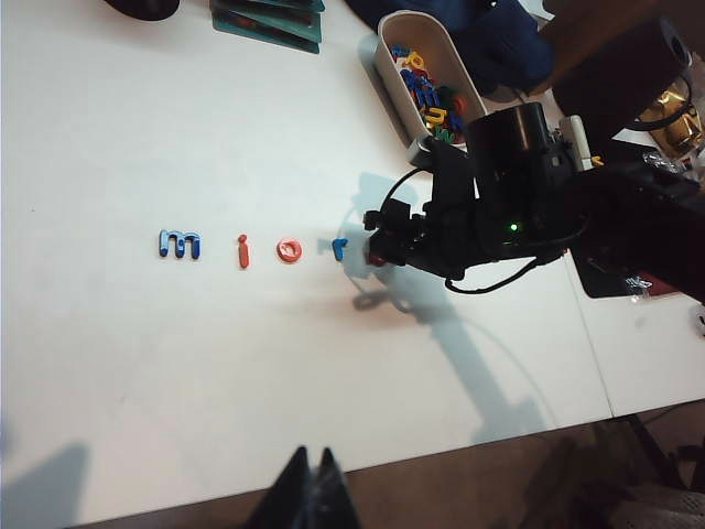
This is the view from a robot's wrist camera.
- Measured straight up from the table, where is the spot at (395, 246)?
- 0.091 meters
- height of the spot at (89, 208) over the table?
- 0.000 meters
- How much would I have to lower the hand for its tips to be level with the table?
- 0.337 meters
